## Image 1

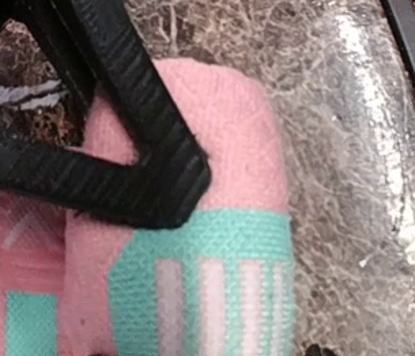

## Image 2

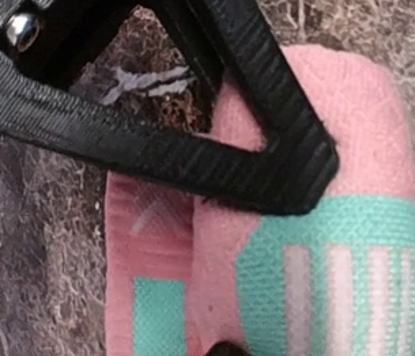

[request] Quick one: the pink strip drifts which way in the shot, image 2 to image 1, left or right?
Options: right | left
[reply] left
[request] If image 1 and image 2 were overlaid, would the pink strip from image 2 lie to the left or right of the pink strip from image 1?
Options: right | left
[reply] right
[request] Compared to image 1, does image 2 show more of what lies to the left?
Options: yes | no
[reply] yes
